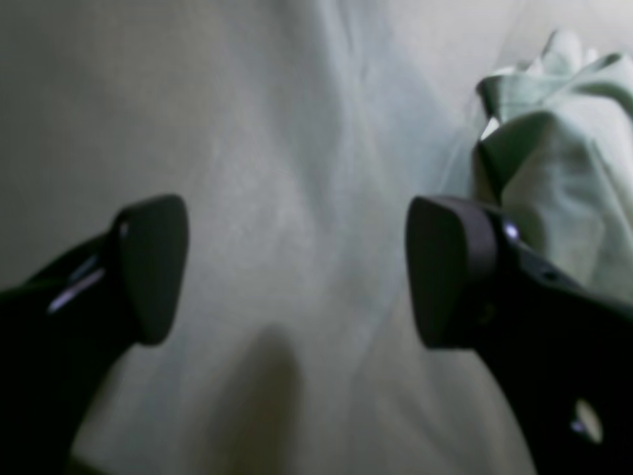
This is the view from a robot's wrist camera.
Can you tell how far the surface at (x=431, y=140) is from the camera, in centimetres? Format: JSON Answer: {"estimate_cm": 22.1}
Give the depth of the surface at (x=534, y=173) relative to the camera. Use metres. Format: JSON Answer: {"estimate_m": 0.178}
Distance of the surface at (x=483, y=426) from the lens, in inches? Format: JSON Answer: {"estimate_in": 7.1}
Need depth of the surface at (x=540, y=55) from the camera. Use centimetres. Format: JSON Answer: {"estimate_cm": 28.7}
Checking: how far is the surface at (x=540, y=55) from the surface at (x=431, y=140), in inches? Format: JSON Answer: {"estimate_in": 5.9}
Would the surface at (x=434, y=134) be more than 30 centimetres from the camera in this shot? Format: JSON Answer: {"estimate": false}
